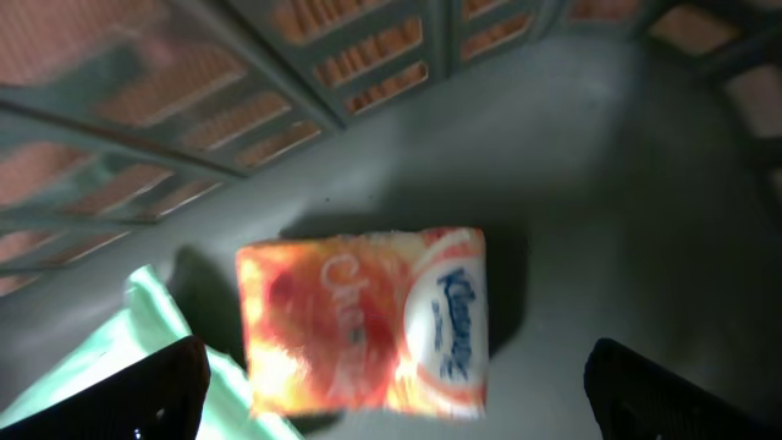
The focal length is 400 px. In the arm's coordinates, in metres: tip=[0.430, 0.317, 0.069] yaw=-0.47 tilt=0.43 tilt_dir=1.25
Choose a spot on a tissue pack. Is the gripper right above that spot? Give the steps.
Tissue pack: at (365, 319)
Spot straight below the gripper: (394, 339)
Gap right in the picture ≈ -0.008 m
Gap up in the picture ≈ 0.005 m
Picture right, in the arm's axes = (cos(yaw), sin(yaw)) = (cos(-0.47), sin(-0.47)) = (0.892, -0.453)
Picture up, in the arm's axes = (-sin(yaw), cos(yaw)) = (0.453, 0.892)
Move = gap right × picture right + gap up × picture up = -0.008 × (0.892, -0.453) + 0.005 × (0.453, 0.892) = (-0.005, 0.008) m
Goal = tip + move = (0.430, 0.317) + (-0.005, 0.008) = (0.425, 0.325) m
Distance to move = √((-0.005)² + 0.008²) = 0.009 m
Lined up (within 0.02 m)? 0.009 < 0.02, so yes
